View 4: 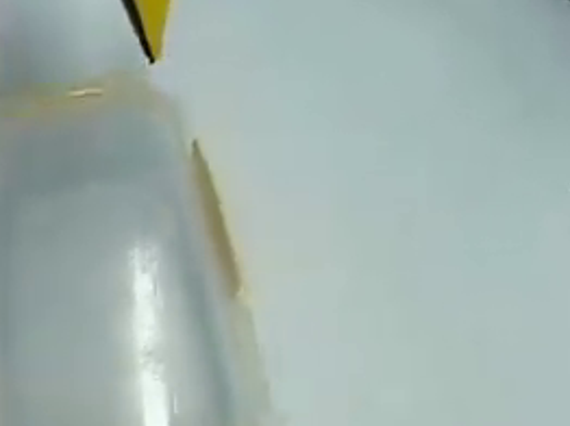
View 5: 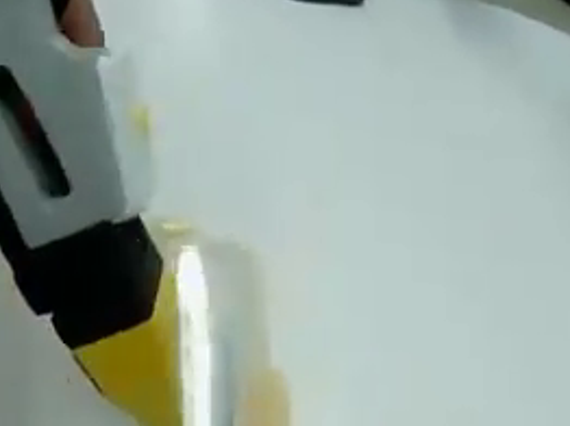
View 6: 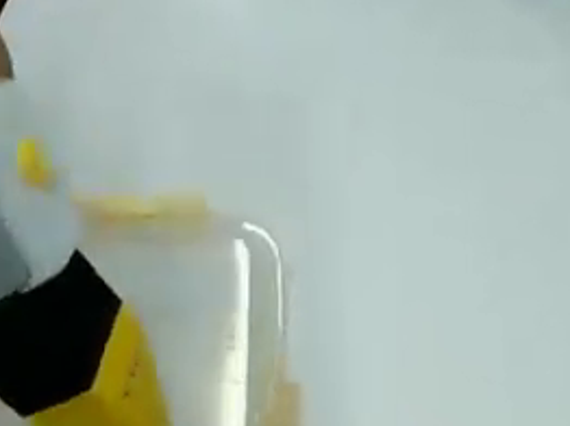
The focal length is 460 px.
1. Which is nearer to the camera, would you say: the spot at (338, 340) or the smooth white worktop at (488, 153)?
the spot at (338, 340)
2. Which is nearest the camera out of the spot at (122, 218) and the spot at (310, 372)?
the spot at (310, 372)
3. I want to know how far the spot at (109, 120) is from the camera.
265 millimeters
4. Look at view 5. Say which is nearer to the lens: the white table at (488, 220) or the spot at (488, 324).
the spot at (488, 324)
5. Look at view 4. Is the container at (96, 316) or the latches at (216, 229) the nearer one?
the container
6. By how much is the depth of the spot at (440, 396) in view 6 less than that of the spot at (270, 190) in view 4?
88 millimeters
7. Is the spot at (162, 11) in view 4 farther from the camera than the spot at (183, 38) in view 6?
no
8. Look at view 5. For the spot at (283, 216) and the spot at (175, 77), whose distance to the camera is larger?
the spot at (175, 77)
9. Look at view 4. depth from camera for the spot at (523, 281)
311 millimeters
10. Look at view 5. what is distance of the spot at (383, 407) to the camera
215 millimeters
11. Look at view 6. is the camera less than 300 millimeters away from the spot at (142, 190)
yes
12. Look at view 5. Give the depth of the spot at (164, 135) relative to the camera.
290 millimeters
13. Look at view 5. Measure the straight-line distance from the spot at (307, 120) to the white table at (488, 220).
148 millimeters
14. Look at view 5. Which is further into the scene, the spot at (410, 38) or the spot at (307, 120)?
the spot at (410, 38)
